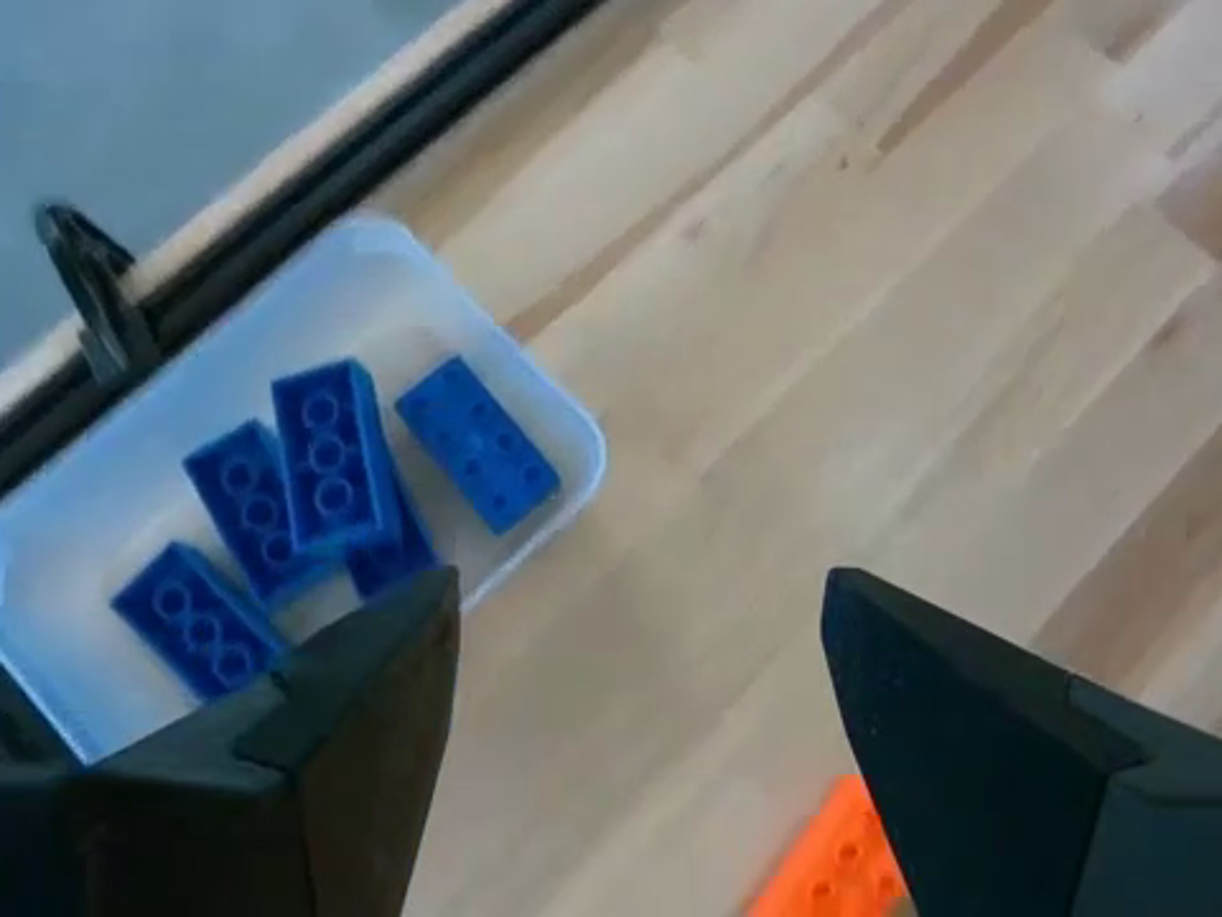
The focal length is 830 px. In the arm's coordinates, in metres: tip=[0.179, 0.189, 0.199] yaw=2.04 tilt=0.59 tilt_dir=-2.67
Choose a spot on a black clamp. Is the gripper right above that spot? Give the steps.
Black clamp: pixel (92, 258)
Where the gripper would land: (610, 646)
Gap right in the image ≈ -0.201 m
Gap up in the image ≈ 0.147 m
Image right, in the arm's axes = (cos(yaw), sin(yaw)) = (cos(2.04), sin(2.04)) = (-0.452, 0.892)
Image up, in the arm's axes = (-sin(yaw), cos(yaw)) = (-0.892, -0.452)
Move = gap right × image right + gap up × image up = -0.201 × (-0.452, 0.892) + 0.147 × (-0.892, -0.452) = (-0.040, -0.246) m
New position = tip + move = (0.179, 0.189) + (-0.040, -0.246) = (0.139, -0.057) m
Distance to move = √((-0.040)² + (-0.246)²) = 0.249 m
Lined up (within 0.02 m)? 0.249 ≥ 0.02, so no
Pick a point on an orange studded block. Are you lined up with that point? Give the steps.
Orange studded block: pixel (838, 880)
Where the gripper would land: (610, 646)
Gap right in the image ≈ 0.084 m
Gap up in the image ≈ -0.085 m
Image right, in the arm's axes = (cos(yaw), sin(yaw)) = (cos(2.04), sin(2.04)) = (-0.452, 0.892)
Image up, in the arm's axes = (-sin(yaw), cos(yaw)) = (-0.892, -0.452)
Move = gap right × image right + gap up × image up = 0.084 × (-0.452, 0.892) + (-0.085) × (-0.892, -0.452) = (0.038, 0.113) m
New position = tip + move = (0.179, 0.189) + (0.038, 0.113) = (0.217, 0.302) m
Distance to move = √(0.038² + 0.113²) = 0.119 m
Lined up (within 0.02 m)? 0.119 ≥ 0.02, so no
